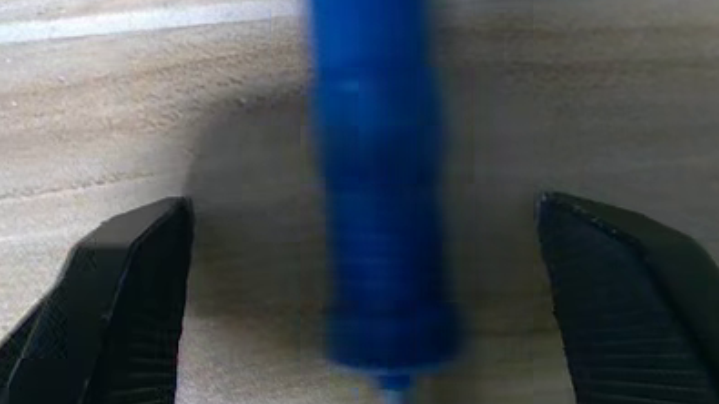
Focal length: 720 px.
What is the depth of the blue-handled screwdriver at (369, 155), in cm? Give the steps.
Physical span: about 1.6 cm
Edge pixels: (321, 158), (440, 151)
Span in the image = sqrt((440 - 321)^2 + (158 - 151)^2) = 119 px
Distance = focal length * physical span / span in the image = 720 * 1.6 / 119 = 9.7 cm
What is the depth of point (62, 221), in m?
0.11
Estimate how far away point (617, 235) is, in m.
0.08
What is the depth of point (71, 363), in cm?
6.5
